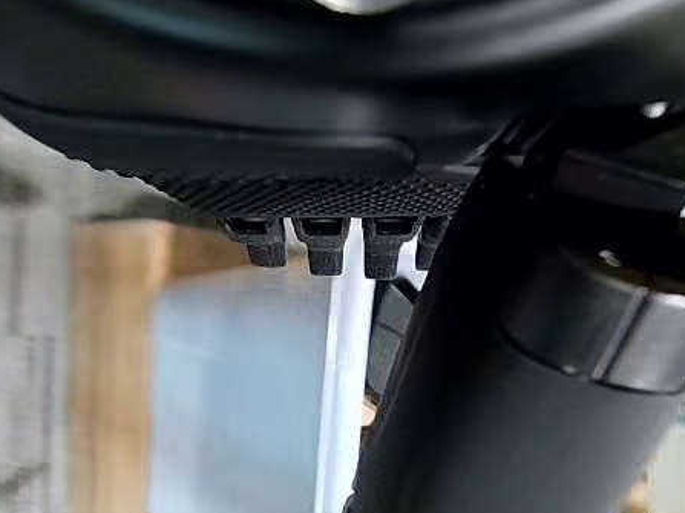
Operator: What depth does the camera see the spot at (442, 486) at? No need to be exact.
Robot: About 7 cm
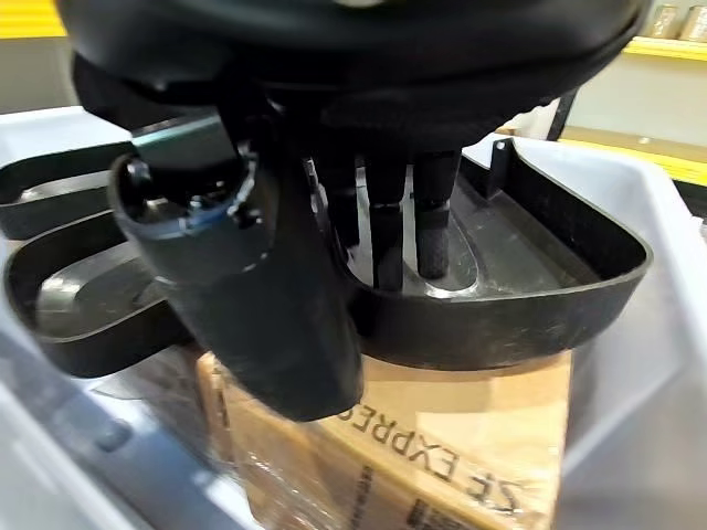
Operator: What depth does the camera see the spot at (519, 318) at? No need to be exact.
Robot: About 10 cm
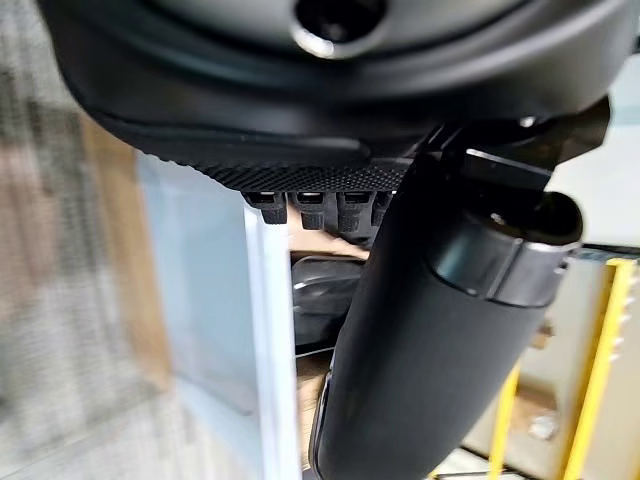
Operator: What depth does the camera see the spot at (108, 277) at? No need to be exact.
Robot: About 59 cm
